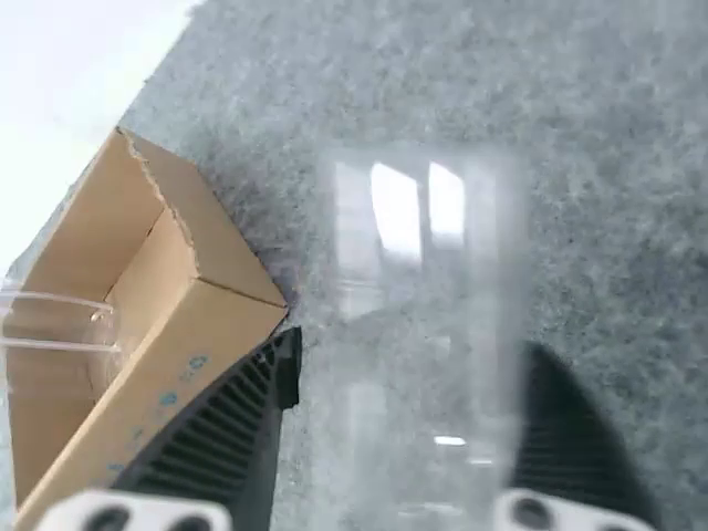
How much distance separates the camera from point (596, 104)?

183 millimeters

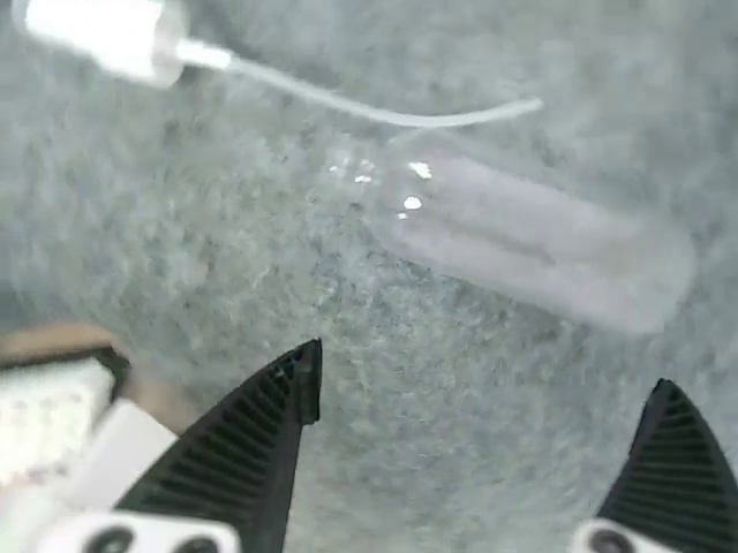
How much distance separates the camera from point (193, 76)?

171 millimeters

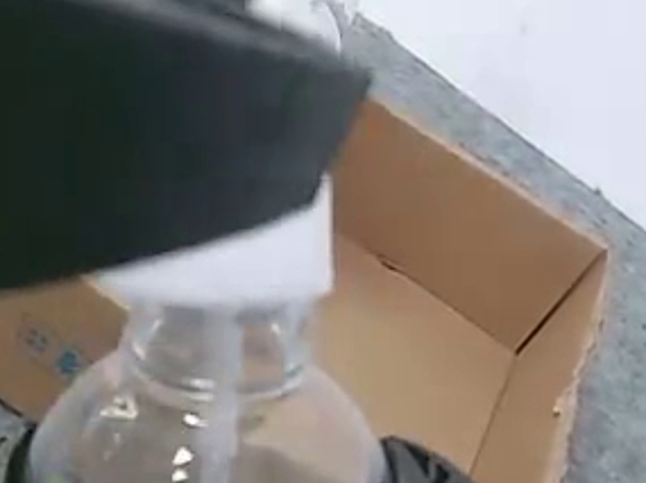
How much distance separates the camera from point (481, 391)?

348 millimeters

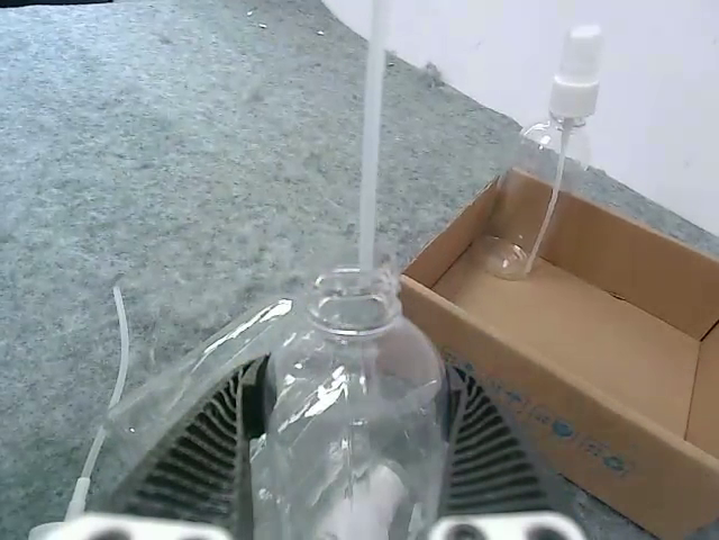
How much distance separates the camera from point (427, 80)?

557 millimeters

